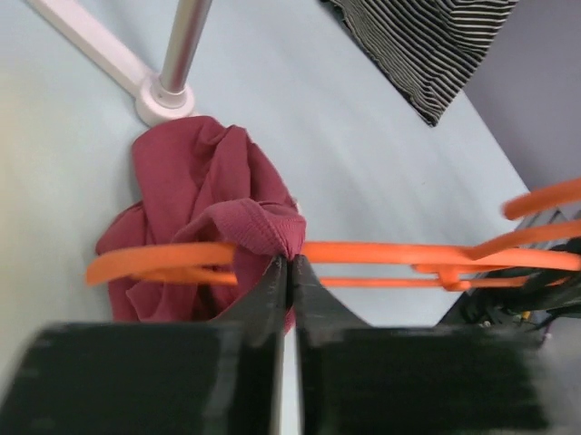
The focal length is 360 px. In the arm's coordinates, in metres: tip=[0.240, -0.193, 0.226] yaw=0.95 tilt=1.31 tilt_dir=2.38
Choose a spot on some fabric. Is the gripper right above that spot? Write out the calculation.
Fabric: pixel (211, 188)
Spot straight below the gripper: (201, 312)
Error right in the picture ~ -0.001 m
Error up in the picture ~ 0.111 m
Picture right, in the arm's axes = (cos(yaw), sin(yaw)) = (cos(0.95), sin(0.95)) = (0.582, 0.813)
Picture up, in the arm's axes = (-sin(yaw), cos(yaw)) = (-0.813, 0.582)
Move = error right * picture right + error up * picture up = -0.001 * (0.582, 0.813) + 0.111 * (-0.813, 0.582) = (-0.091, 0.064) m
Target = tip + move = (0.240, -0.193) + (-0.091, 0.064) = (0.149, -0.129) m
Length of the move = sqrt((-0.091)**2 + 0.064**2) = 0.111 m
Lined up (within 0.02 m)? 0.111 >= 0.02, so no
